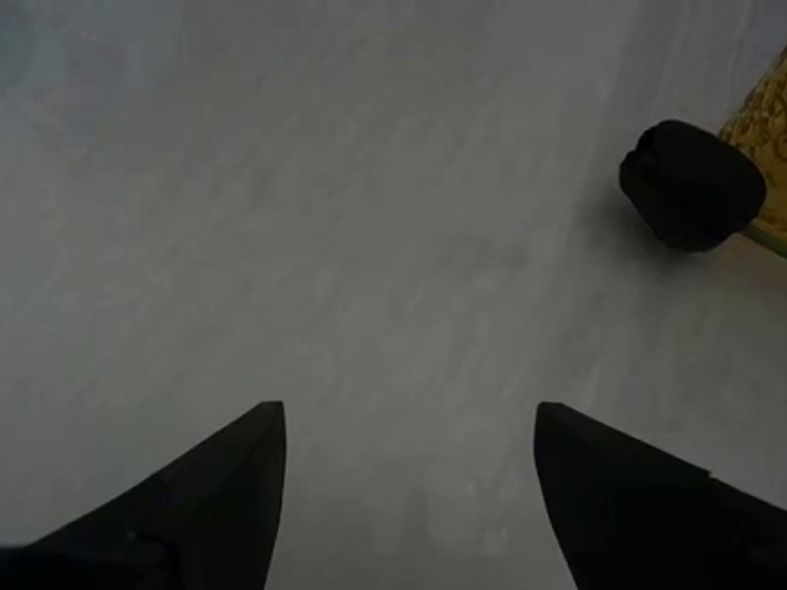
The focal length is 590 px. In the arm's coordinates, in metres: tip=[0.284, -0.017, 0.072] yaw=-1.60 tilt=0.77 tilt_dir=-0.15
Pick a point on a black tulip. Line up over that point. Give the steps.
Black tulip: at (692, 181)
Spot straight below the gripper: (368, 494)
Gap right in the image ~ 0.099 m
Gap up in the image ~ 0.091 m
Image right, in the arm's axes = (cos(yaw), sin(yaw)) = (cos(-1.60), sin(-1.60)) = (-0.029, -1.000)
Image up, in the arm's axes = (-sin(yaw), cos(yaw)) = (1.000, -0.029)
Move = gap right * image right + gap up * image up = 0.099 * (-0.029, -1.000) + 0.091 * (1.000, -0.029) = (0.088, -0.102) m
Goal = tip + move = (0.284, -0.017) + (0.088, -0.102) = (0.372, -0.119) m
Distance to move = sqrt(0.088**2 + (-0.102)**2) = 0.135 m
Lined up already (within 0.02 m)? 0.135 >= 0.02, so no
